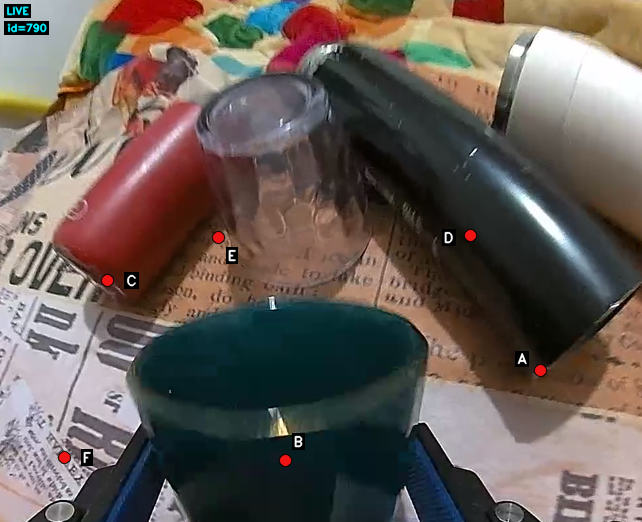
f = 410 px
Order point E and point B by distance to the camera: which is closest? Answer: Of the two, point E and point B, the one nearest the camera is point B.
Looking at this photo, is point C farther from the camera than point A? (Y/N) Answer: Y
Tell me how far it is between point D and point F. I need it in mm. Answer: The straight-line distance between point D and point F is 219 mm.
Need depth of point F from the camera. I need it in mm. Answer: From the lens, point F is about 167 mm away.
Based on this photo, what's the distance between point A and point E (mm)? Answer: As the crow flies, point A to point E is 175 mm.
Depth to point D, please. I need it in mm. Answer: In camera coordinates, point D has a depth of 145 mm.
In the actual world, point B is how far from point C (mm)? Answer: In the real scene, point B and point C are separated by 145 mm, point to point.
